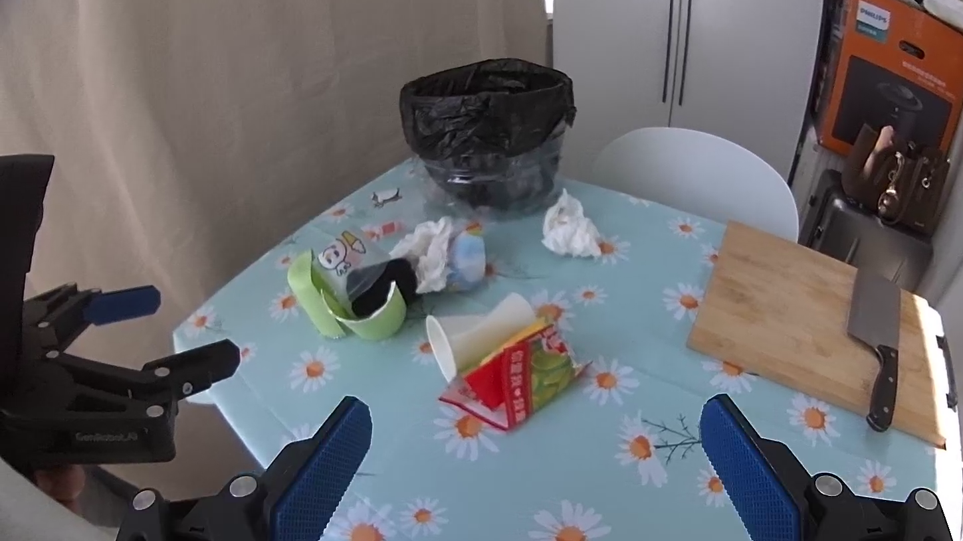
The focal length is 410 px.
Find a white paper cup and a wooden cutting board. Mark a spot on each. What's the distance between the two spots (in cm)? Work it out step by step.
White paper cup: pixel (459, 340), depth: about 33.1 cm
Wooden cutting board: pixel (773, 315), depth: about 39.9 cm
Gap across the image: about 33.0 cm
Depth gap = 39.9 - 33.1 = 6.8 cm
Straight-line distance = sqrt(gap across the image^2 + depth gap^2) = sqrt(33.0^2 + 6.8^2) = 33.7 cm
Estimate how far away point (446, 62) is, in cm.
101.3
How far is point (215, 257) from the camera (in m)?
0.623
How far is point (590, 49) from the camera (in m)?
1.382
